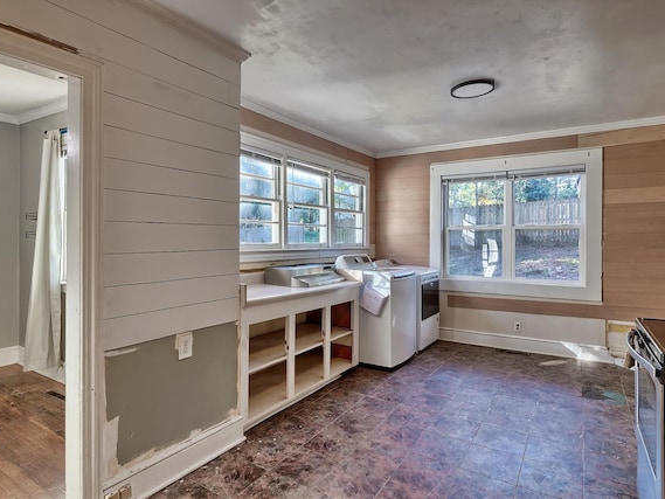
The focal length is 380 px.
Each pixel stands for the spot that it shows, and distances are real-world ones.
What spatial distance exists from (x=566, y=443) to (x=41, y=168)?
4.63 metres

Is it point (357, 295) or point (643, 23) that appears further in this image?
point (357, 295)

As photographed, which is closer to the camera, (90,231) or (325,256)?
(90,231)

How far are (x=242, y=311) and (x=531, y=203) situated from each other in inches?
137

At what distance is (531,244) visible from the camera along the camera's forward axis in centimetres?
429

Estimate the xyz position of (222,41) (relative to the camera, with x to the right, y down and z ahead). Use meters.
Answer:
(-0.63, -1.19, 2.21)

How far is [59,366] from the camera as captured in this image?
3.48 m

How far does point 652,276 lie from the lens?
12.0 ft

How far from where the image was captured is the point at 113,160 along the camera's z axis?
1.76 m

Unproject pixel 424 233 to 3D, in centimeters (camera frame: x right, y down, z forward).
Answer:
(117, -21, 487)

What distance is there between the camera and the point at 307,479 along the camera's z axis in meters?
2.02

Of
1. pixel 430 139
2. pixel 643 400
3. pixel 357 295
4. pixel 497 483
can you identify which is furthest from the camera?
pixel 430 139

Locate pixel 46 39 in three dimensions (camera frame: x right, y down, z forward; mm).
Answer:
(-1140, -838, 1546)

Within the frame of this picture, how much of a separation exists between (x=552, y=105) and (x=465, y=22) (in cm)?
173

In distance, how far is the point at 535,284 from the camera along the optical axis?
165 inches

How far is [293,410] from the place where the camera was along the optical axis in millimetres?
2844

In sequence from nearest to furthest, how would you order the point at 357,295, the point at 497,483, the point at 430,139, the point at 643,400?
the point at 643,400
the point at 497,483
the point at 357,295
the point at 430,139

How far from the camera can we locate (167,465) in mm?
1988

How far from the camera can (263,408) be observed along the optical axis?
8.83ft

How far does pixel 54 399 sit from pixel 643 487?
3.78 m

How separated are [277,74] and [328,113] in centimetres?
93

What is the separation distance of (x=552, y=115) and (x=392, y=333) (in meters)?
2.52

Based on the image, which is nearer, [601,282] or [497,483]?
[497,483]
